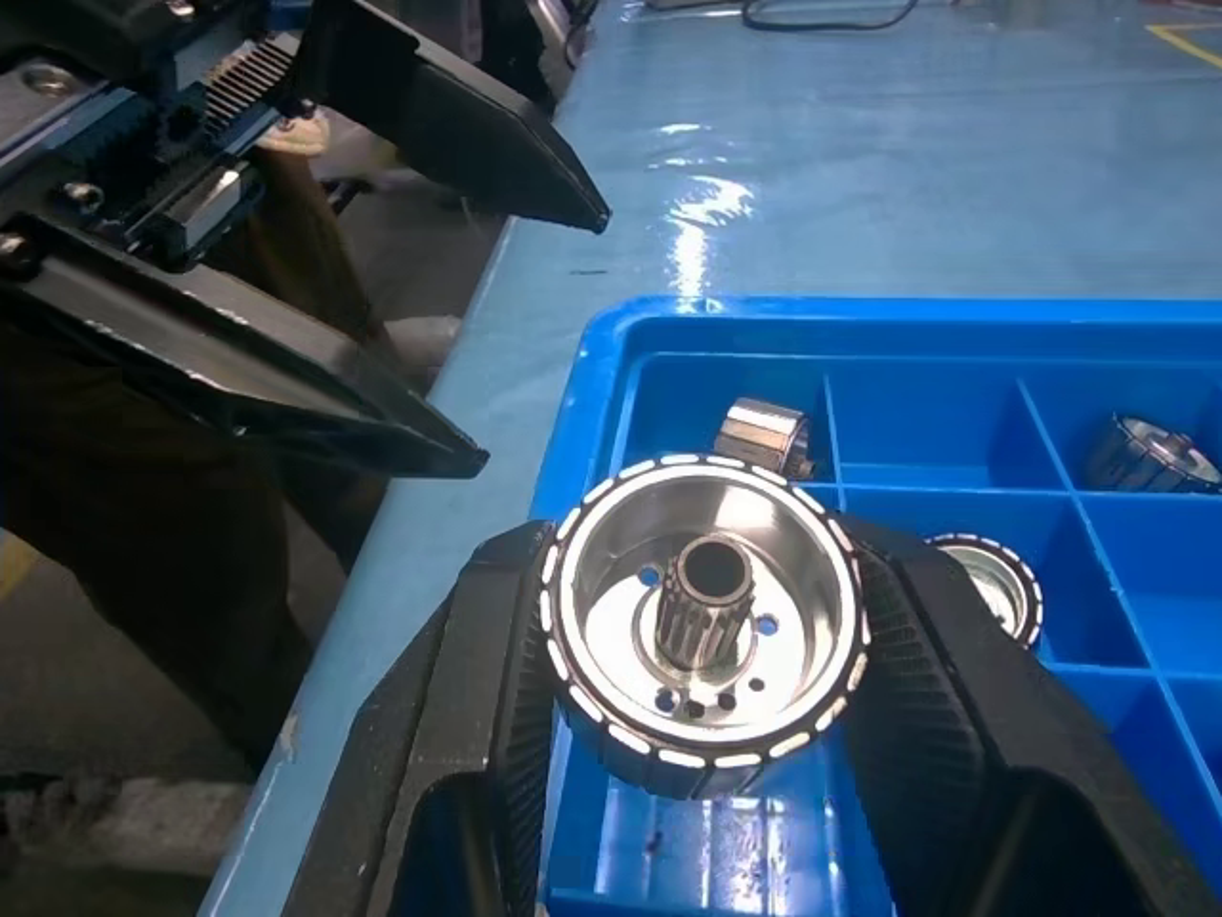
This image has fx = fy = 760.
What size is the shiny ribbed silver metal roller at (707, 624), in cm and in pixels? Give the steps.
Physical size ≈ 3.8 cm
Edges: (666, 457), (746, 783)
Size in the image = sqrt((746 - 666)^2 + (783 - 457)^2) = 336 px
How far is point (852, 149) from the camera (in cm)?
50.6
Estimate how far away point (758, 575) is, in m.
0.090
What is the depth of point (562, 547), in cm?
8.8
